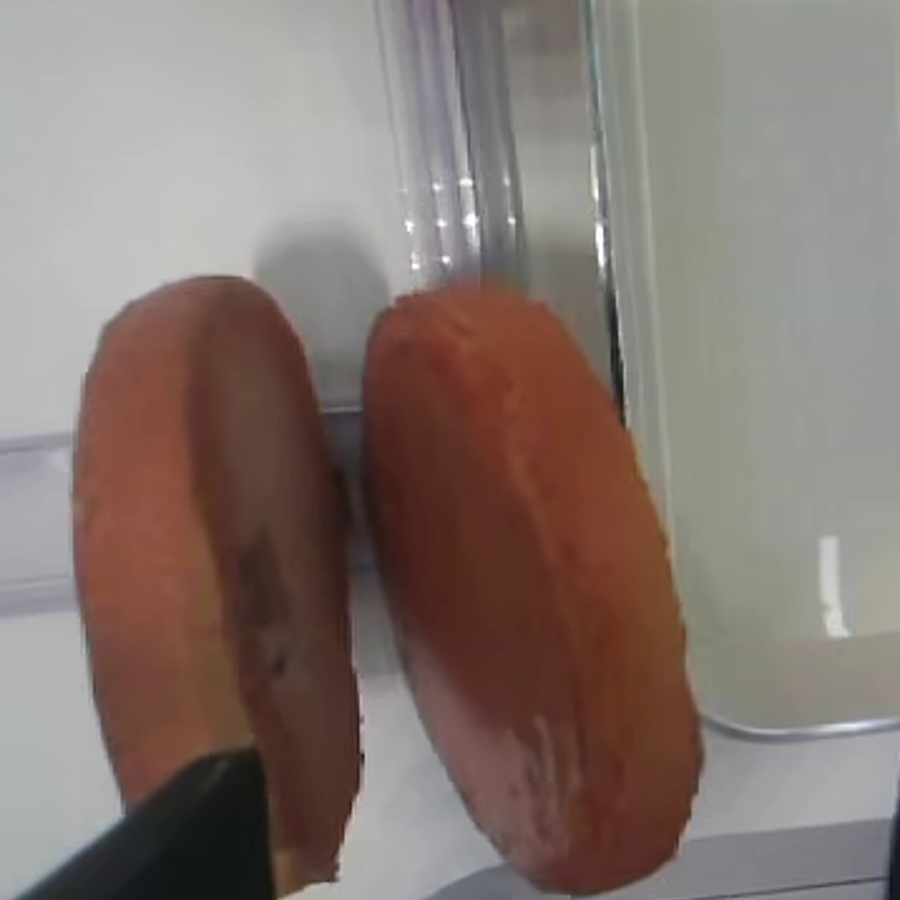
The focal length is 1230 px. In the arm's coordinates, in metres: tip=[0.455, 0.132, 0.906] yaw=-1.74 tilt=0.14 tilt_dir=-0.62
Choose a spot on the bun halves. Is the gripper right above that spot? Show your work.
Bun halves: at (524, 589)
Spot straight below the gripper: (562, 670)
Gap right in the image ≈ -0.004 m
Gap up in the image ≈ 0.007 m
Image right, in the arm's axes = (cos(yaw), sin(yaw)) = (cos(-1.74), sin(-1.74)) = (-0.168, -0.986)
Image up, in the arm's axes = (-sin(yaw), cos(yaw)) = (0.986, -0.168)
Move = gap right · image right + gap up · image up = -0.004 · (-0.168, -0.986) + 0.007 · (0.986, -0.168) = (0.008, 0.003) m
Target = tip + move = (0.455, 0.132) + (0.008, 0.003) = (0.463, 0.135) m
Distance to move = √(0.008² + 0.003²) = 0.009 m
Lined up (within 0.02 m)? 0.009 < 0.02, so yes
